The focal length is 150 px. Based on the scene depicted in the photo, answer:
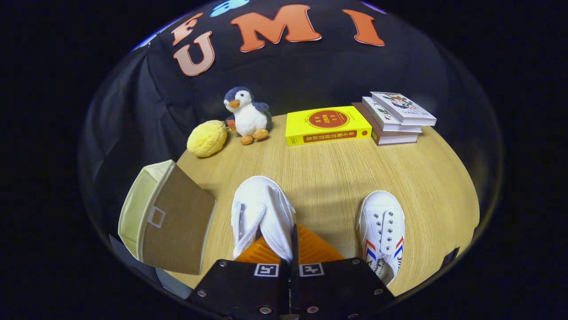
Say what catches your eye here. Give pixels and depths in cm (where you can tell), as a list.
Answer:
- white canvas sneaker (262, 214): 12.1 cm
- wooden table (337, 173): 32.6 cm
- beige fabric storage box (166, 218)

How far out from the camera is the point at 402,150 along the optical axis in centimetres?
32.2

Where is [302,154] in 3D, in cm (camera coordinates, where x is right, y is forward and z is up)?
(3.7, 40.0, 3.6)

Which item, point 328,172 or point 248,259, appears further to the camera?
point 328,172

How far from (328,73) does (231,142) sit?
0.530m

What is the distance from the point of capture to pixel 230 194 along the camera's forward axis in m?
0.353

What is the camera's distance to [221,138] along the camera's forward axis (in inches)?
19.34

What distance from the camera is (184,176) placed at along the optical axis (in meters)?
0.244

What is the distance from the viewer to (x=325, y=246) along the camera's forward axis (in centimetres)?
9.4

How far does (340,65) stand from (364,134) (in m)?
0.384

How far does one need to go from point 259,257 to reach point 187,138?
110.5cm

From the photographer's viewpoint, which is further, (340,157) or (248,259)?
(340,157)

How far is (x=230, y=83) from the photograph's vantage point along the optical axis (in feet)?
1.927

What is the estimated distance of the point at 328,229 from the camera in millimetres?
239

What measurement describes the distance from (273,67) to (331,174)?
57.4cm

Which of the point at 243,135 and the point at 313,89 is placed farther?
the point at 313,89

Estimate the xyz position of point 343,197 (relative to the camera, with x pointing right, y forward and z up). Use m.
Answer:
(0.112, 0.279, -0.074)

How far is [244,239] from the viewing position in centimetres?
10.3
